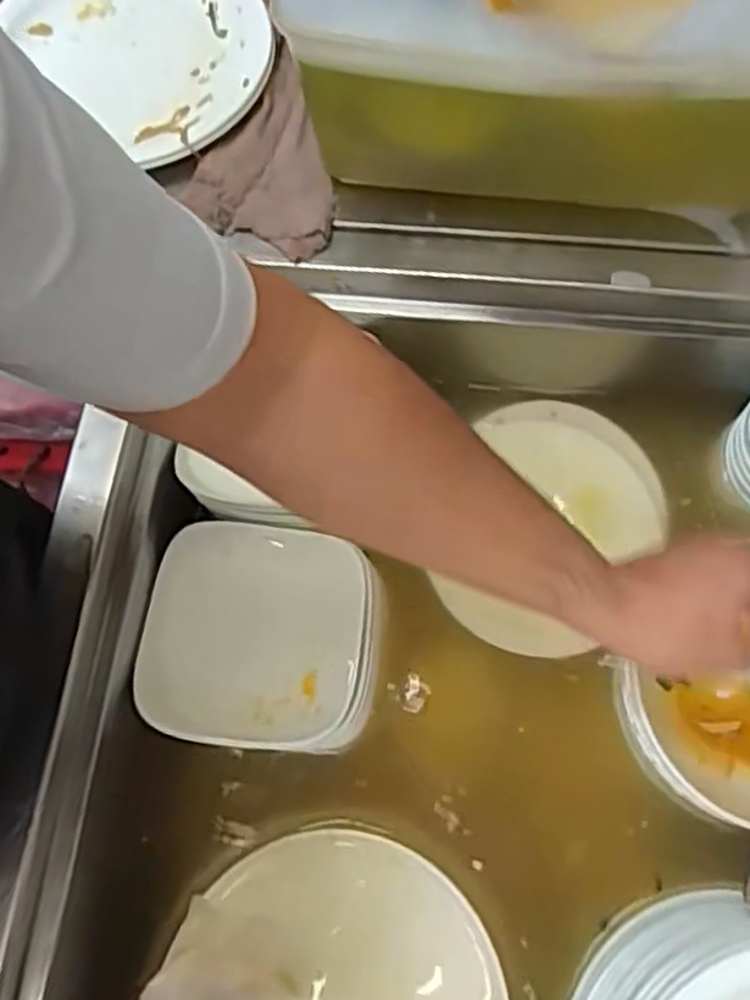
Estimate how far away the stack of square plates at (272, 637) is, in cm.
58.8
